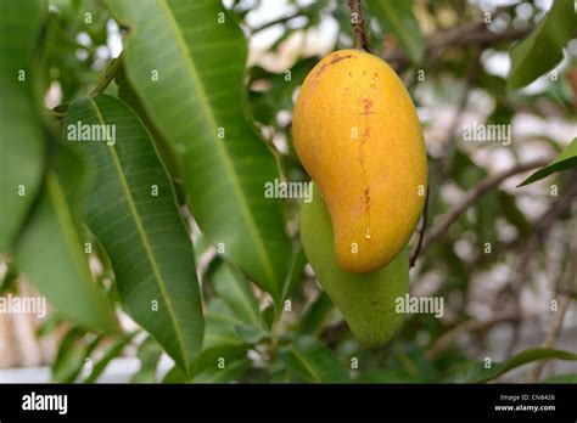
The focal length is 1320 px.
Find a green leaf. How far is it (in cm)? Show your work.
Pixel: (140, 229)
Edges: (96, 97), (189, 370)
Size in pixels = √((189 - 96)² + (370 - 97)²) = 288 px
True size ≈ 15.8 cm
Depth = focal length × true size / size in pixels = 1320 × 15.8 / 288 = 72.4 cm
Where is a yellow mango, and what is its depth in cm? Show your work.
Pixel: (363, 154)
Edges: (343, 50), (382, 264)
Size in pixels = √((382 - 343)² + (264 - 50)²) = 218 px
True size ≈ 12.1 cm
Depth = focal length × true size / size in pixels = 1320 × 12.1 / 218 = 73.3 cm
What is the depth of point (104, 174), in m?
0.74
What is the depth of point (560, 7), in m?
0.91
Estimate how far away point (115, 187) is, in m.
0.74
